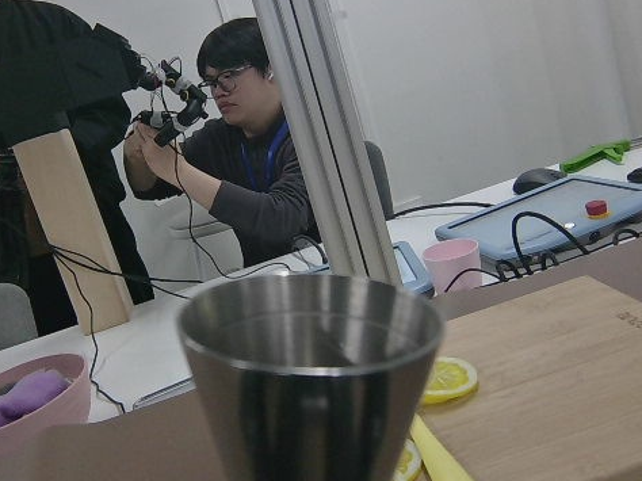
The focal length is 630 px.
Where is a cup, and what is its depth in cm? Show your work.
Pixel: (448, 256)
Endpoints: (429, 270), (479, 260)
Apparent size = sqrt((479 - 429)^2 + (270 - 260)^2) = 51 px
Physical size ≈ 6.6 cm
Distance = focal length * physical size / apparent size = 630 * 6.6 / 51 = 81.5 cm
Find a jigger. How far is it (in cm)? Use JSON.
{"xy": [301, 388], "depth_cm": 15.4}
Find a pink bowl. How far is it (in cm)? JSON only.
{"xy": [69, 408], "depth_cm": 76.2}
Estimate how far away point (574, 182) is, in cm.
112.7
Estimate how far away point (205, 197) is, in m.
1.344
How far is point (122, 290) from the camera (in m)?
1.253
